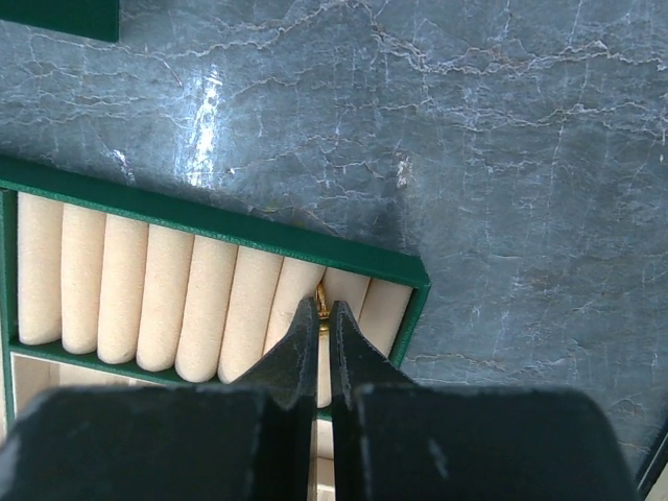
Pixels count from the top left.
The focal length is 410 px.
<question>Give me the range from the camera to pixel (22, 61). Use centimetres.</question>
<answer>Estimated at 14.0 centimetres.</answer>
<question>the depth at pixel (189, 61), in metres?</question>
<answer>About 0.138 metres.</answer>
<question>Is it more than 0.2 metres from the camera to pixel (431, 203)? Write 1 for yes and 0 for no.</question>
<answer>0</answer>
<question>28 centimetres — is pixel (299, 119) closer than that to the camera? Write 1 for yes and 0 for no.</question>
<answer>1</answer>
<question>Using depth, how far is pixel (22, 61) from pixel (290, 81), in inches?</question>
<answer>Looks like 3.7 inches.</answer>
